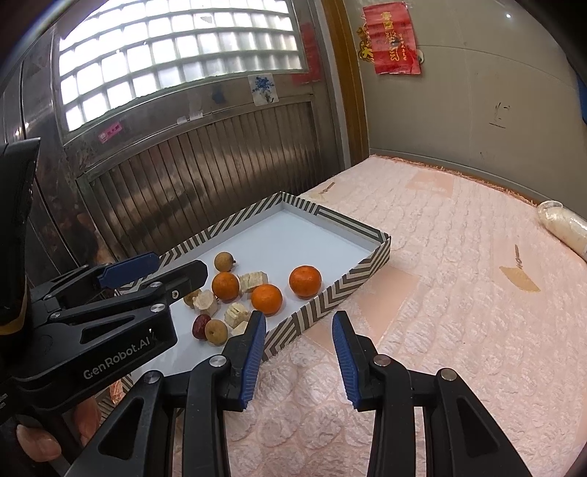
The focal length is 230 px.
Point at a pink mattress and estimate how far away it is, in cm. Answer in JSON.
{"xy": [453, 298], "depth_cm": 19.8}
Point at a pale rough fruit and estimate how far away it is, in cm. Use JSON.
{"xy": [217, 332], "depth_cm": 20.2}
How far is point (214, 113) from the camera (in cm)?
37.4
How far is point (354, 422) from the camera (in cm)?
13.6
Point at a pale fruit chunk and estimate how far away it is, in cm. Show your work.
Position in the image: (237, 313)
Edge pixels: (230, 326), (243, 305)
Size in pixels = sqrt((243 - 230)**2 + (326 - 305)**2) = 25 px
Physical size ~ 2.4 cm
Distance from the camera = focal length * physical size / size in pixels = 230 * 2.4 / 25 = 22.1 cm
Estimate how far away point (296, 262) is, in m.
0.289
